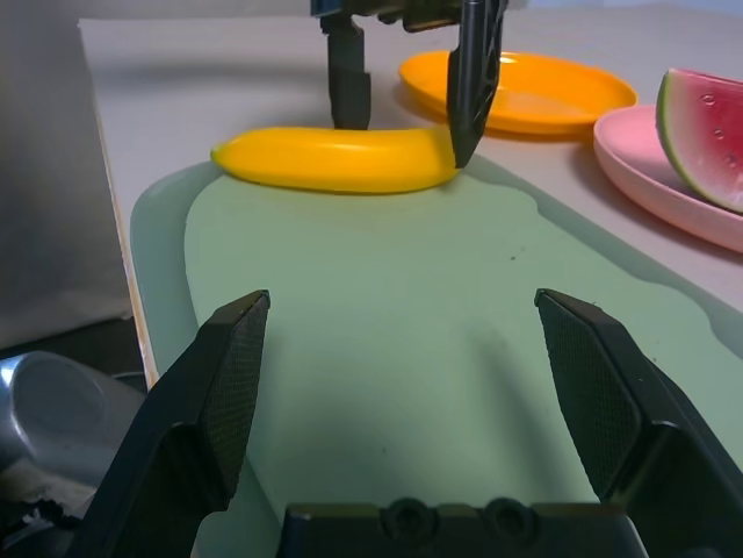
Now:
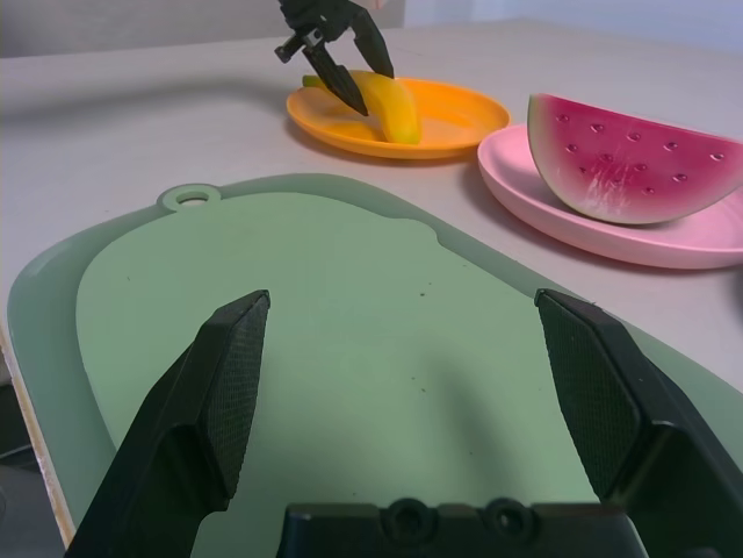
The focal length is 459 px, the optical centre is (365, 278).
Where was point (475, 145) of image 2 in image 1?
[592, 122]
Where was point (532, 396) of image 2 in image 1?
hidden
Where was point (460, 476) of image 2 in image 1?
[527, 440]
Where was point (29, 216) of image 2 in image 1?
[151, 149]
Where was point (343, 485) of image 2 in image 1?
[402, 424]
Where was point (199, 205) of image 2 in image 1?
hidden
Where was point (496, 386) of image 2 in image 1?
hidden
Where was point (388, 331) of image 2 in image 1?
[470, 291]
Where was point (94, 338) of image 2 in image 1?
[190, 256]
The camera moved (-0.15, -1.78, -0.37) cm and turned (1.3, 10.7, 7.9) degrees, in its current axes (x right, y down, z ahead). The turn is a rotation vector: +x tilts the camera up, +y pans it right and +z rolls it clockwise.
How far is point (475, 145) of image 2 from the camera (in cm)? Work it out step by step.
Match in image 1: (592, 122)
Lens distortion: small
Corrected for the turn = (592, 122) rotated by (-1.3, -10.7, -7.9) degrees = (472, 121)
Parallax in y = 121 - 145 = -24 px
Pixels from centre = 121 - 278 = -157 px
Depth = (focal length * move down - pixels from centre * move ahead) / parallax = (459 * (-1.78) - (-157) * (-0.37)) / (-24) = (-817.02 - 58.09) / (-24) = -875.11 / (-24) = 36.5 cm
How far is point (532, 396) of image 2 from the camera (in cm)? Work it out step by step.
Match in image 1: hidden, so can't triangulate
Depth by eye ~ 17.9 cm
